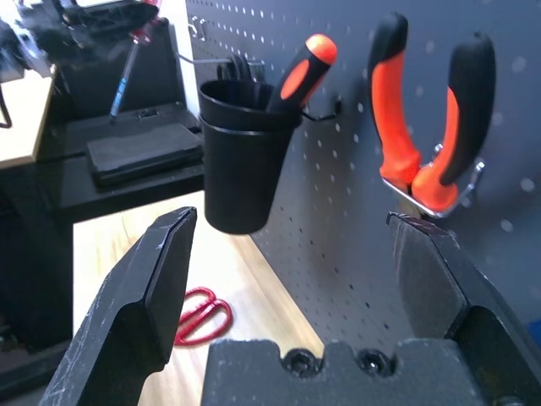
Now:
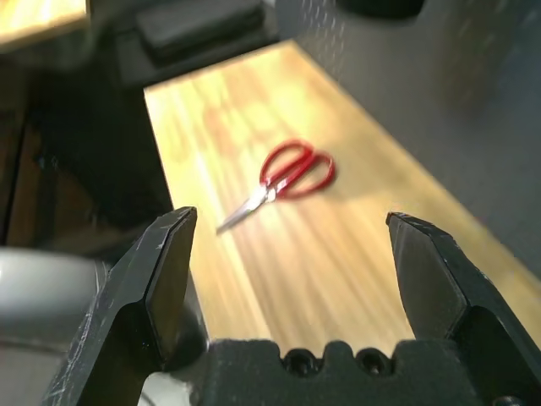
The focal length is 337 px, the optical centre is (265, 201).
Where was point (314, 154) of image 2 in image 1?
[215, 302]
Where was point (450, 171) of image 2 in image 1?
[322, 328]
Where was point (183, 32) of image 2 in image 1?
[127, 164]
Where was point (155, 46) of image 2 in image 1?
[99, 171]
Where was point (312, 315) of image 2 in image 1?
out of view
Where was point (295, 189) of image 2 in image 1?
[193, 337]
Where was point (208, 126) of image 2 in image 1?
hidden
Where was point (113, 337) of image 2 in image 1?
on the gripper
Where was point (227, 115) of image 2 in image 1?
hidden
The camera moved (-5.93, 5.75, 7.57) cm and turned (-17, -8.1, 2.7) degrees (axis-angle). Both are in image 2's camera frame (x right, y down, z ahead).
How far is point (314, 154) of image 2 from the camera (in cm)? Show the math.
Same point in image 1: (215, 302)
Lens distortion: small
With the camera's turn undone = (215, 302) rotated by (17, 8.1, -2.7) degrees = (267, 200)
Parallax in x = 267 - 314 = -47 px
Pixels from centre = 267 - 265 = 2 px
Depth = (focal length * move right - pixels from centre * move ahead) / parallax = (337 * (-5.93) - 2 * 7.57) / (-47) = (-1998.41 - 15.14) / (-47) = -2013.55 / (-47) = 42.8 cm
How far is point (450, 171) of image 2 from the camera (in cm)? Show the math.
Same point in image 1: (322, 328)
Lens distortion: small
With the camera's turn undone = (322, 328) rotated by (17, 8.1, -2.7) degrees = (371, 221)
Parallax in x = 371 - 450 = -79 px
Pixels from centre = 371 - 265 = 106 px
Depth = (focal length * move right - pixels from centre * move ahead) / parallax = (337 * (-5.93) - 106 * 7.57) / (-79) = (-1998.41 - 802.42) / (-79) = -2800.83 / (-79) = 35.5 cm
